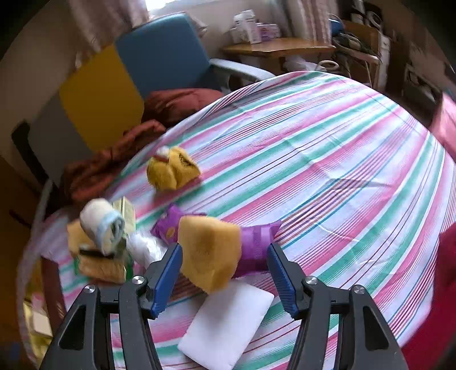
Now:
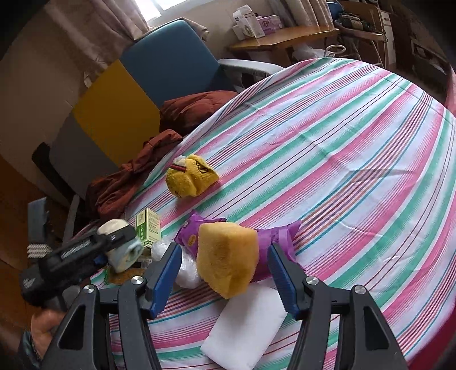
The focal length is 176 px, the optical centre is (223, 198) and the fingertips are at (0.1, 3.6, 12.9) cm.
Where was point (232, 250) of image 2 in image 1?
[216, 246]
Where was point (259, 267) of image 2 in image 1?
[240, 264]
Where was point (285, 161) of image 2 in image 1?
[267, 163]
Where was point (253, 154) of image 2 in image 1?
[236, 153]
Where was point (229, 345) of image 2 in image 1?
[209, 344]
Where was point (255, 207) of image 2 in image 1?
[236, 205]
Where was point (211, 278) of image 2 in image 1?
[192, 273]
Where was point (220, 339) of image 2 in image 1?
[199, 338]
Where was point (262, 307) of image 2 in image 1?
[242, 305]
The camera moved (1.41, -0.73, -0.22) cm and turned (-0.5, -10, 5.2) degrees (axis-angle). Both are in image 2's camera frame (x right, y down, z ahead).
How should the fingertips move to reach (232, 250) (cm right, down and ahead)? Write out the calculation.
Match in image 1: (216, 246)
Lens distortion: small
With the camera's turn undone = (216, 246) rotated by (0.5, 10, -5.2) degrees = (251, 244)
Shift in x = 251 - 232 = 19 px
Pixels from centre = 251 - 223 = 28 px
Depth = (focal length * move right - pixels from centre * move ahead) / shift = (176 * 1.41 - 28 * (-0.22)) / 19 = (248.16 - (-6.16)) / 19 = 254.32 / 19 = 13.4 cm
Right of the camera: about 0.6 cm
Down from the camera: about 4.1 cm
From the fingertips = (right, down, depth) - fingertips = (0.6, 4.1, 13.4) - (0.1, 3.6, 12.9) = (0.5, 0.5, 0.5) cm
Between the fingers? yes
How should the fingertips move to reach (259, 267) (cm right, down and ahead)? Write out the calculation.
Match in image 1: (240, 264)
Lens distortion: too large to triangulate
Depth: about 14.6 cm
Right of the camera: about 3.2 cm
Down from the camera: about 6.2 cm
From the fingertips = (right, down, depth) - fingertips = (3.2, 6.2, 14.6) - (0.1, 3.6, 12.9) = (3.1, 2.6, 1.7) cm
Between the fingers? no
